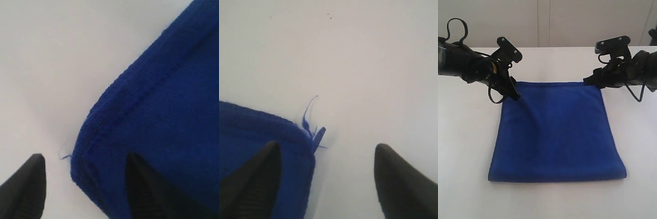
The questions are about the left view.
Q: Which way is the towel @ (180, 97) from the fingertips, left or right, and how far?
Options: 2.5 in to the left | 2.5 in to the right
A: 2.5 in to the right
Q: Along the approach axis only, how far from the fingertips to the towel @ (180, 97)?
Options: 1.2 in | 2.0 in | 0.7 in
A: 2.0 in
